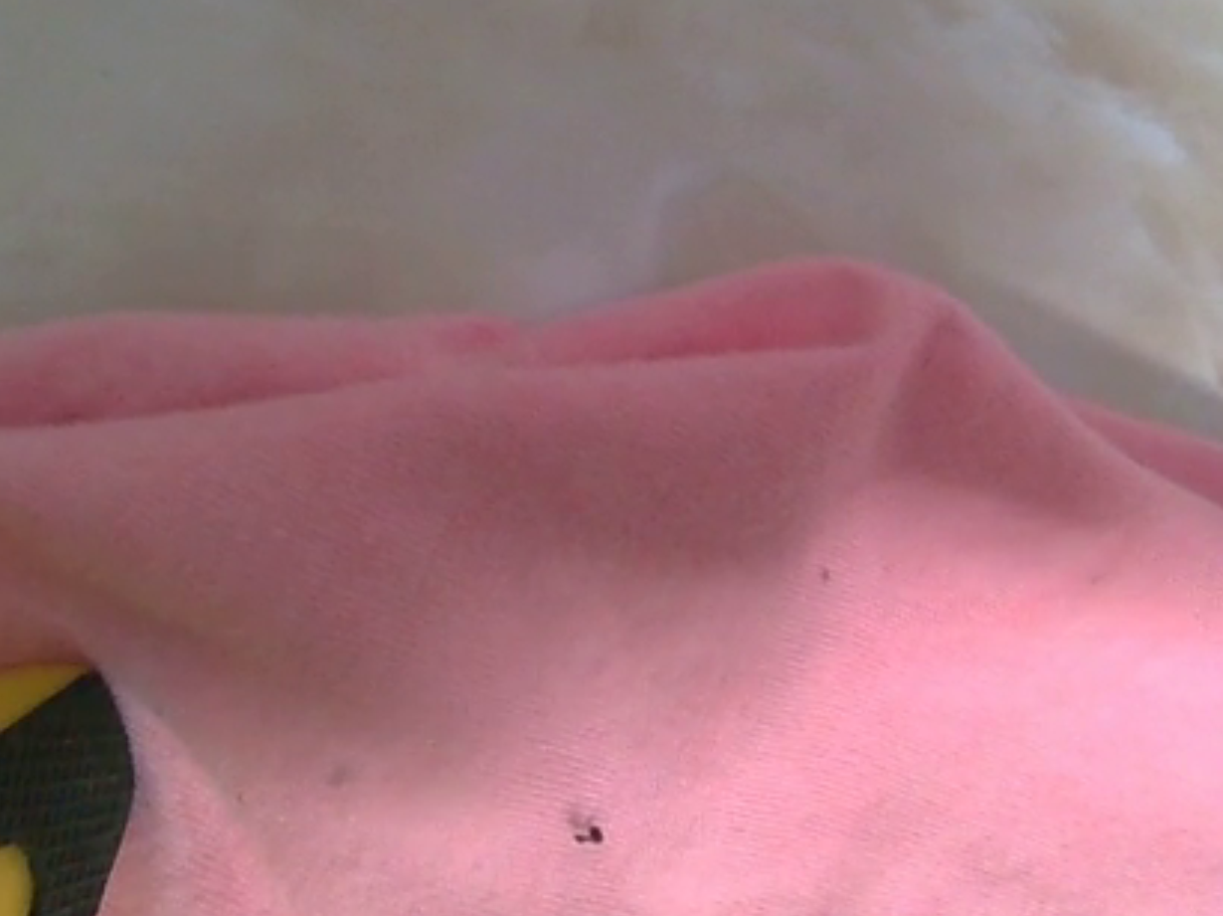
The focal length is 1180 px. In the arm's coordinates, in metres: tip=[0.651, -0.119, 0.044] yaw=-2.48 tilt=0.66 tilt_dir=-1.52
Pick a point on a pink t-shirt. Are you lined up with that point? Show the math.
Pink t-shirt: at (741, 598)
Where the gripper would land if it went straight down: (630, 692)
Error right in the image: about 0.010 m
Error up in the image: about 0.008 m
Image right, in the arm's axes = (cos(yaw), sin(yaw)) = (cos(-2.48), sin(-2.48)) = (-0.789, -0.614)
Image up, in the arm's axes = (-sin(yaw), cos(yaw)) = (0.614, -0.789)
Move = error right * image right + error up * image up = 0.010 * (-0.789, -0.614) + 0.008 * (0.614, -0.789) = (-0.003, -0.012) m
New position = tip + move = (0.651, -0.119) + (-0.003, -0.012) = (0.648, -0.131) m
Length of the move = sqrt((-0.003)^2 + (-0.012)^2) = 0.012 m
Lined up (within 0.02 m)? 0.012 < 0.02, so yes
